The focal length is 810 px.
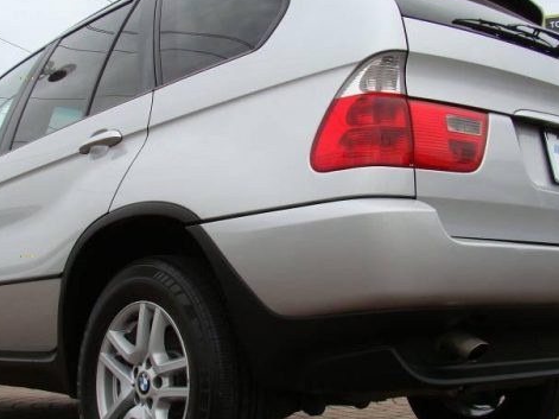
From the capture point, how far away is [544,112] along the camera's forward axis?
2554 millimetres

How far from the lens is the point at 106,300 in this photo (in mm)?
2797

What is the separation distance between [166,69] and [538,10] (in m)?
1.69

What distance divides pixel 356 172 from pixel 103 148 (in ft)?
3.99

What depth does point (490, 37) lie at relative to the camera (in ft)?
8.41

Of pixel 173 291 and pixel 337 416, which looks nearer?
pixel 173 291

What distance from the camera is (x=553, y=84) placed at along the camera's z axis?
8.63 ft

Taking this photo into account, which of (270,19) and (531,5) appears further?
(531,5)

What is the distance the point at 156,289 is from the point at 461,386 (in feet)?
3.25

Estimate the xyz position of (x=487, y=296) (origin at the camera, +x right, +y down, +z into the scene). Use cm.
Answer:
(56, 24, 221)

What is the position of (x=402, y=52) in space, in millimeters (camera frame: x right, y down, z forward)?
(348, -443, 2281)

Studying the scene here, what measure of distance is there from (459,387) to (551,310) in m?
0.37

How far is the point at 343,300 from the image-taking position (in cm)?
215

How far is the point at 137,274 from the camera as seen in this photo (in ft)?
8.85

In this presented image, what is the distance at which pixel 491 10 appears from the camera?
9.79 ft

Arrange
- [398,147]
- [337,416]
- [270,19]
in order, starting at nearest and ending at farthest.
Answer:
1. [398,147]
2. [270,19]
3. [337,416]

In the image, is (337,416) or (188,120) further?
(337,416)

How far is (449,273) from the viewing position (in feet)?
7.01

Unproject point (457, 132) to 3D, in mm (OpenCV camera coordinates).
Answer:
(504, -219, 2293)

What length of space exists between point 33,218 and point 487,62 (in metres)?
1.92

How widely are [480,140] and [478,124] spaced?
2.1 inches

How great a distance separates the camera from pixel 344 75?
227cm

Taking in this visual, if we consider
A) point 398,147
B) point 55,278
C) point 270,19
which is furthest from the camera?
point 55,278
